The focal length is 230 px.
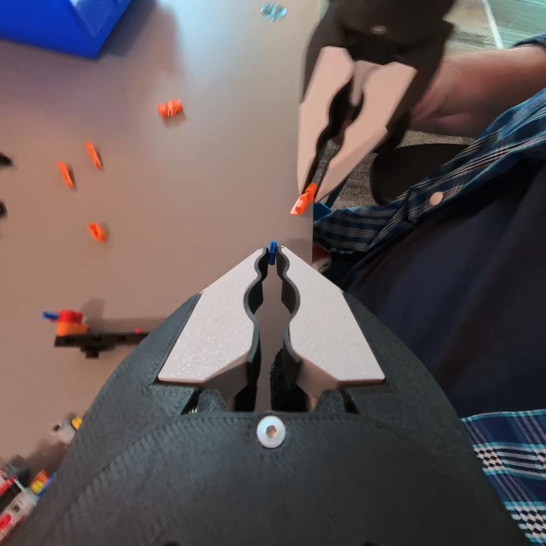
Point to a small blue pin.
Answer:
(272, 254)

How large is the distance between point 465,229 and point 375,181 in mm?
109

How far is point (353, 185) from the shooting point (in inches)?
46.56

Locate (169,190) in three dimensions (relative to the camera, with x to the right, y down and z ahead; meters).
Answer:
(-0.100, -0.080, 0.221)

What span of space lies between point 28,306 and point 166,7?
1.303ft

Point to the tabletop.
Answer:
(177, 206)

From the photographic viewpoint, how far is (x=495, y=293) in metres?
0.130

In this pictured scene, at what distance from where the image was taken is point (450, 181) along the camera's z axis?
17.9 cm

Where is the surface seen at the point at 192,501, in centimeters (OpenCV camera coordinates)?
(-1.4, 4.0, 4.0)

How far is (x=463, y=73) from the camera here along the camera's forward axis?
204mm

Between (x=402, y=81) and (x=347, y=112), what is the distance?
0.144 ft

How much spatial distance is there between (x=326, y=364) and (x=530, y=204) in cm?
16.0

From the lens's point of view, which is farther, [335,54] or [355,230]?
[355,230]

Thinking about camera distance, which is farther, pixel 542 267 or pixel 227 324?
pixel 542 267

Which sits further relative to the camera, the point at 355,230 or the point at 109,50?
the point at 109,50

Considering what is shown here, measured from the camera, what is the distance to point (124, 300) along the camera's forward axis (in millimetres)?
186

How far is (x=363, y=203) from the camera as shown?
115.0 centimetres

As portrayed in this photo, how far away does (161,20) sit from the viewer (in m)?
0.293

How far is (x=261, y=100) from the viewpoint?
0.879 feet
